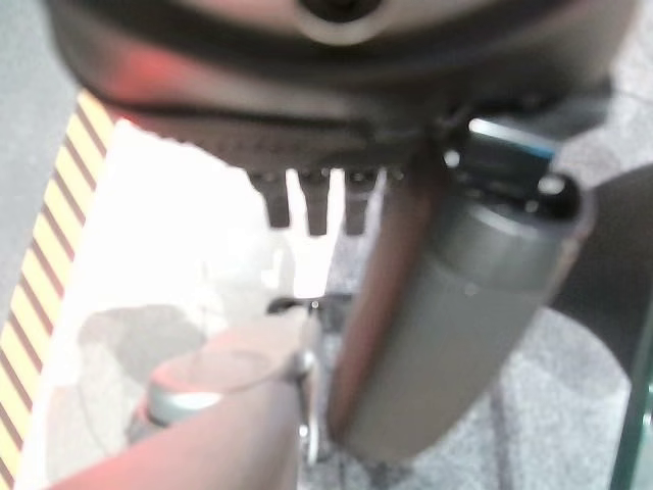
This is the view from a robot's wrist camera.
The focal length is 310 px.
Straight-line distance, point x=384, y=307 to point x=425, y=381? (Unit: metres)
0.02 metres.
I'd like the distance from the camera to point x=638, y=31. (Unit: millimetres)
574 millimetres.
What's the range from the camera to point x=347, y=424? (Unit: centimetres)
8 centimetres.
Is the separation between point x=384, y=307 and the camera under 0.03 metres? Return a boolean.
False
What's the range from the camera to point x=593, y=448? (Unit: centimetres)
50 centimetres.
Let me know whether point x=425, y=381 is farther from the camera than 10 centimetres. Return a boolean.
False
